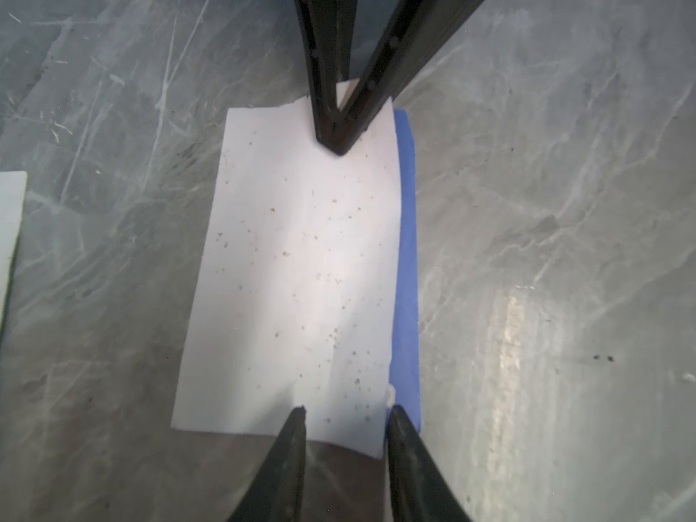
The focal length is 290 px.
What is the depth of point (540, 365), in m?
0.105
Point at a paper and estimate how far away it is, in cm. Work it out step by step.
Location: (289, 332)
Opposite edges: (203, 253), (396, 281)
Size in pixels = sqrt((396 - 203)**2 + (281 - 253)**2) = 195 px
True size ~ 8.1 cm
Distance from the camera = focal length * true size / size in pixels = 290 * 8.1 / 195 = 12.0 cm
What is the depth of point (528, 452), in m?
0.099
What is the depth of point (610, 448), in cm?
9.8
